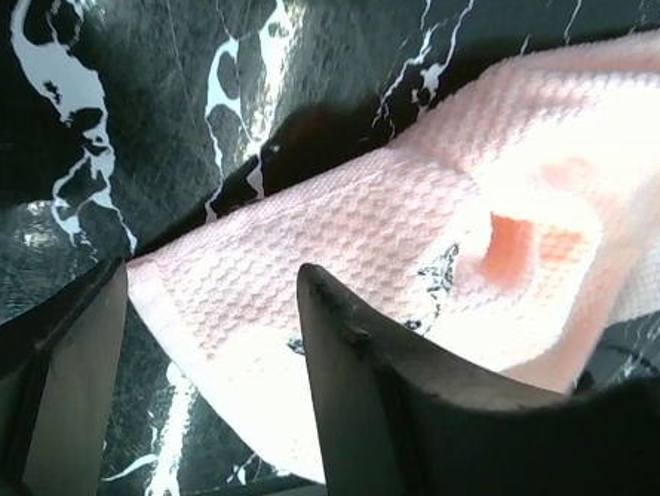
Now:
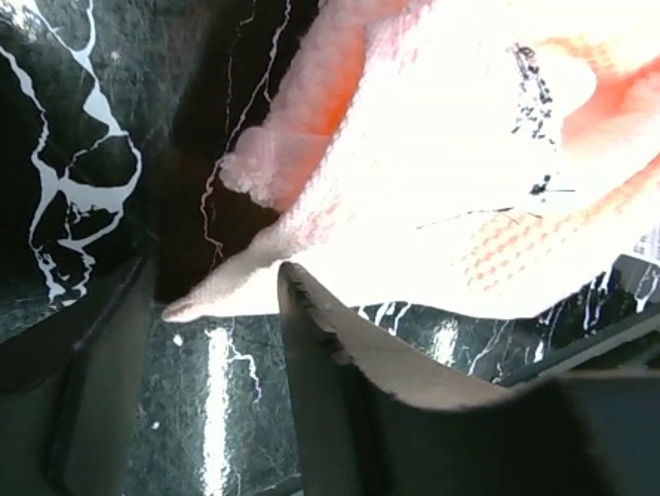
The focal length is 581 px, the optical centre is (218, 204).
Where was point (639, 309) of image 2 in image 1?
hidden
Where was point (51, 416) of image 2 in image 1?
on the gripper
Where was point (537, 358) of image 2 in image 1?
hidden
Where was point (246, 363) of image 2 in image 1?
hidden
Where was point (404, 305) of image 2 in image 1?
hidden
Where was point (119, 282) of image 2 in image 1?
on the gripper
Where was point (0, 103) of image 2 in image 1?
[200, 166]
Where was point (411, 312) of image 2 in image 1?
hidden
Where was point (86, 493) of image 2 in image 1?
on the gripper
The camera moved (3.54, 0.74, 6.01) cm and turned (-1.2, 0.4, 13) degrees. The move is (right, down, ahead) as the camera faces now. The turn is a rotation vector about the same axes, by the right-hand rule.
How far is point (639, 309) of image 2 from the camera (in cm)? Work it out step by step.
In image 1: hidden, so can't triangulate
Depth ~ 35.1 cm
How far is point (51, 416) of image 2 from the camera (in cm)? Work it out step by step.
In image 1: it moves with the camera, so can't triangulate
Depth ~ 7.1 cm
